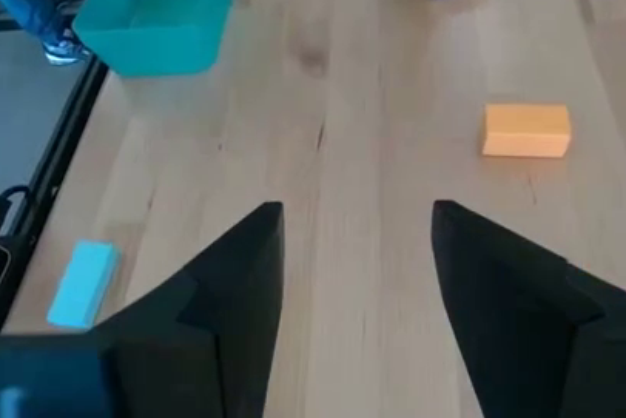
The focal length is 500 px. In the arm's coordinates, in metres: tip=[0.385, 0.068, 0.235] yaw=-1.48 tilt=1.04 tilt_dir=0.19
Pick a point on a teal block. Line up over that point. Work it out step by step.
Teal block: at (91, 267)
Spot straight below the gripper: below the picture
Gap right in the picture ≈ -0.222 m
Gap up in the picture ≈ 0.108 m
Picture right, in the arm's axes = (cos(yaw), sin(yaw)) = (cos(-1.48), sin(-1.48)) = (0.091, -0.996)
Picture up, in the arm's axes = (-sin(yaw), cos(yaw)) = (0.996, 0.091)
Move = gap right · picture right + gap up · picture up = -0.222 · (0.091, -0.996) + 0.108 · (0.996, 0.091) = (0.087, 0.231) m
New position = tip + move = (0.385, 0.068) + (0.087, 0.231) = (0.472, 0.299) m
Length of the move = √(0.087² + 0.231²) = 0.247 m
Lined up already (within 0.02 m)? 0.247 ≥ 0.02, so no
